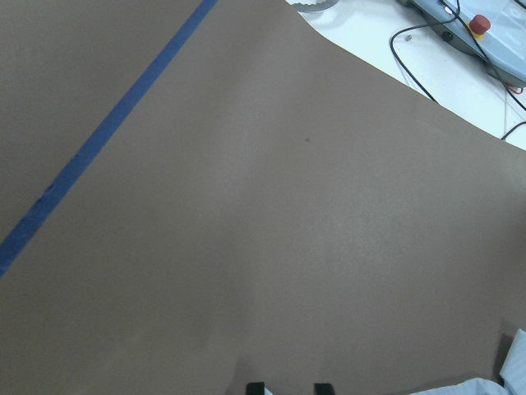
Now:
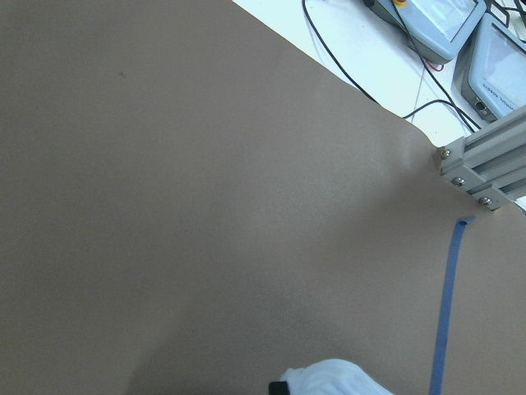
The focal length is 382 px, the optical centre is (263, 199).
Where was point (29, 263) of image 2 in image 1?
[283, 303]
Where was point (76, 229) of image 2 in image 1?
[307, 272]
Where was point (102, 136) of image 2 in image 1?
[306, 193]
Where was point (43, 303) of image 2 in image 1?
[300, 334]
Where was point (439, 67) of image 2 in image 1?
[518, 90]
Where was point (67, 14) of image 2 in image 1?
[260, 94]
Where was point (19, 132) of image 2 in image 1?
[252, 196]
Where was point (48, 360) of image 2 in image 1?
[313, 381]
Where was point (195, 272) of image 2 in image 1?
[397, 303]
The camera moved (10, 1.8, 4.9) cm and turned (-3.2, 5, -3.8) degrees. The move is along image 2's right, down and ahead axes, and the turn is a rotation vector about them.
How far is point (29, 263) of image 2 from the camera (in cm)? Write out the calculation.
Match in image 1: (283, 303)
Lens distortion: small
With the camera's turn undone = (283, 303) rotated by (3.2, -5, 3.8) degrees = (243, 280)
Parallax in x = 243 - 29 = 214 px
Pixels from centre = 243 - 263 = -20 px
Depth = (focal length * move right - pixels from centre * move ahead) / parallax = (382 * 10 - (-20) * 4.9) / 214 = (3820 - (-98)) / 214 = 3918 / 214 = 18.3 cm
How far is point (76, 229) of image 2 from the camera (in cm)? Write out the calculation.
Match in image 1: (307, 272)
Lens distortion: small
With the camera's turn undone = (307, 272) rotated by (3.2, -5, 3.8) degrees = (269, 251)
Parallax in x = 269 - 76 = 193 px
Pixels from centre = 269 - 263 = 6 px
Depth = (focal length * move right - pixels from centre * move ahead) / parallax = (382 * 10 - 6 * 4.9) / 193 = (3820 - 29.4) / 193 = 3790.6 / 193 = 19.6 cm
